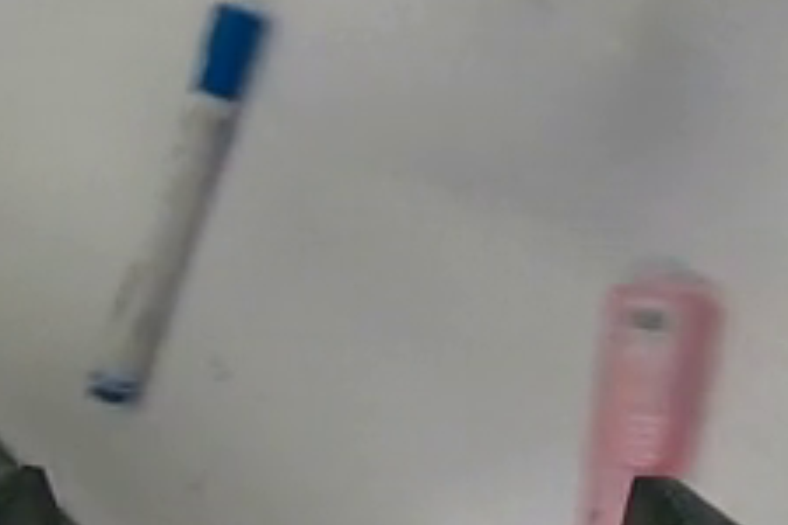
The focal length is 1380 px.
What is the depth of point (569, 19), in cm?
39.5
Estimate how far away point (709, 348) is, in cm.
36.4
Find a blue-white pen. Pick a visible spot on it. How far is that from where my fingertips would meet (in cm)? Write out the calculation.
Where the fingertips would meet: pixel (330, 506), depth ≈ 14.9 cm
Blue-white pen: pixel (239, 26), depth ≈ 45.6 cm
Ahead = object depth - fingertip depth = 45.6 - 14.9 = 30.7 cm
Right of the fingertips ≈ -4.2 cm
Down from the fingertips ≈ -12.0 cm
Straight-line distance = √(ahead² + right² + down²) = √(30.7² + (-4.2)² + (-12.0)²) = 33.2 cm
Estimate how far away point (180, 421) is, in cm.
47.3
